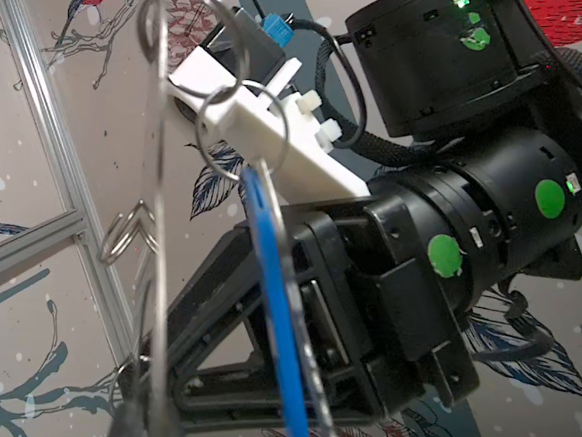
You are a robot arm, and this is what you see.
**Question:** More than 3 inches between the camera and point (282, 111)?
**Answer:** yes

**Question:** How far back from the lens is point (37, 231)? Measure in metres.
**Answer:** 0.753 metres

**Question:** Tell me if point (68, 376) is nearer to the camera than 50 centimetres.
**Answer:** no

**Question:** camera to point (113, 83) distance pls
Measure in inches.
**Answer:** 31.4 inches

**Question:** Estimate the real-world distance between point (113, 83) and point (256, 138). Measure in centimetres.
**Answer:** 67.1 centimetres

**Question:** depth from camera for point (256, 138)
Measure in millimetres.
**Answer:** 209 millimetres

